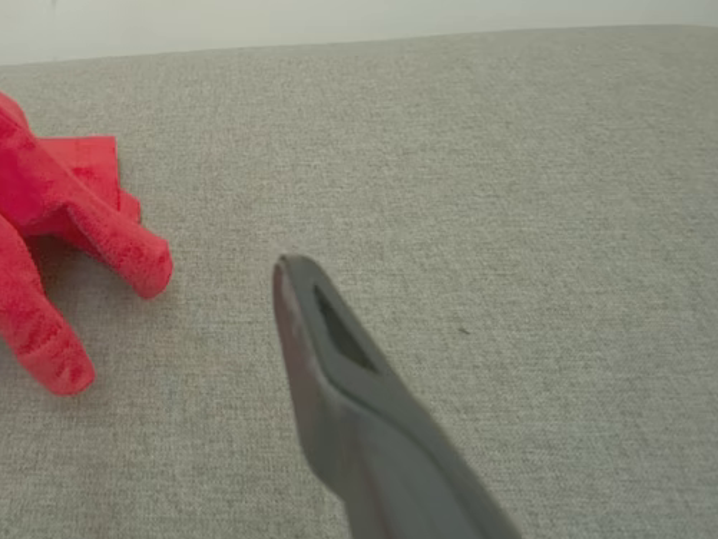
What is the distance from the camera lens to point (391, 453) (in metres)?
0.082

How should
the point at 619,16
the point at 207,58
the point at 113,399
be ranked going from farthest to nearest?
the point at 619,16, the point at 207,58, the point at 113,399

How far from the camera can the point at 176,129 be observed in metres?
0.327

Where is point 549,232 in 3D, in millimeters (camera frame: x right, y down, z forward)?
(68, -15, 293)

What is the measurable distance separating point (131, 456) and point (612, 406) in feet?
0.466

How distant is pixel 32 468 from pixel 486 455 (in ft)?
0.425

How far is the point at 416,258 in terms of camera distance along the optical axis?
27.3 centimetres

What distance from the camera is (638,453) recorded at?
228 mm

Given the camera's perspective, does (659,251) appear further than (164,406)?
Yes

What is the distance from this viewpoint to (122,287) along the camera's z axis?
0.805 feet

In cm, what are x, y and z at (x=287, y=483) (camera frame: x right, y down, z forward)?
(-2.0, 6.0, 20.5)

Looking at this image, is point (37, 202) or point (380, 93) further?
point (380, 93)

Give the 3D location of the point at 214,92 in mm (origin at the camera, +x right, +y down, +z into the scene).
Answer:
(-74, -93, 362)

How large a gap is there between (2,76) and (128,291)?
0.719 feet

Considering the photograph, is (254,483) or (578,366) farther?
(578,366)

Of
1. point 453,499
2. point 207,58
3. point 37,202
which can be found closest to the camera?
point 453,499

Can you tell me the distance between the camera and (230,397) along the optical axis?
0.722 ft

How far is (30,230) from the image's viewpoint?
197mm

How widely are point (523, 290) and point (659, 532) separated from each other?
0.084 m

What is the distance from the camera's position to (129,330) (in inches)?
9.12

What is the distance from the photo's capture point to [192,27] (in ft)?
1.751

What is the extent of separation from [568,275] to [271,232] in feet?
0.341

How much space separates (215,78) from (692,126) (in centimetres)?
22.7
